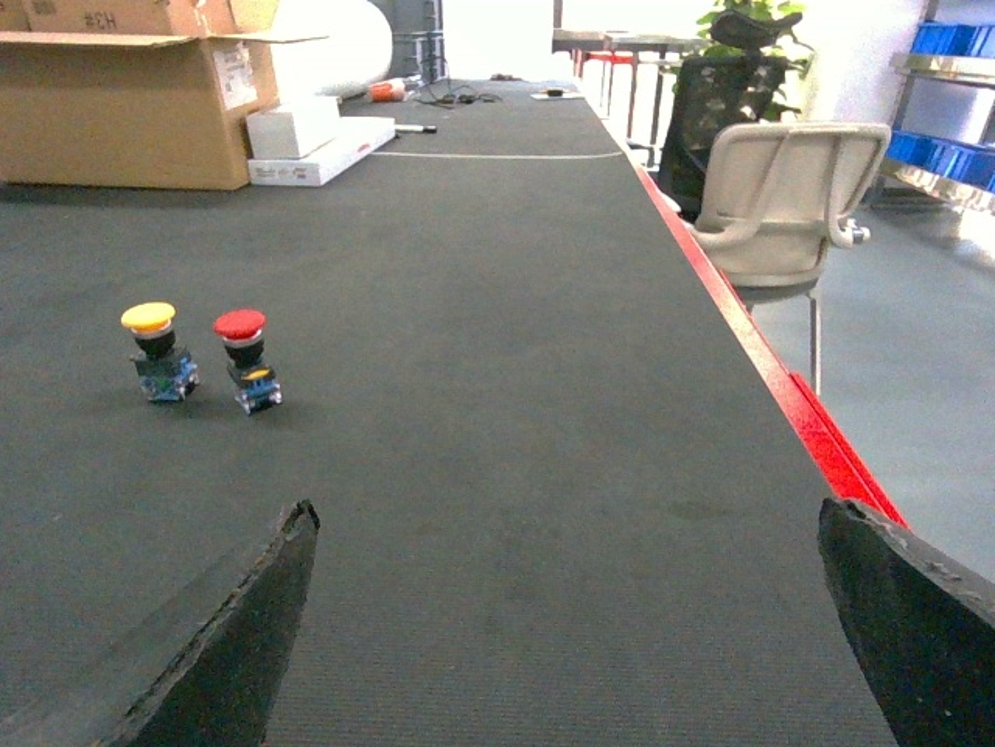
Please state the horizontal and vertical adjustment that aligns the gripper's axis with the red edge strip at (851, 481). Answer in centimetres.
Go 23.5 centimetres to the right and 21.5 centimetres down.

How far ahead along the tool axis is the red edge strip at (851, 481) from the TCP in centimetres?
About 28.3 centimetres, forward only.

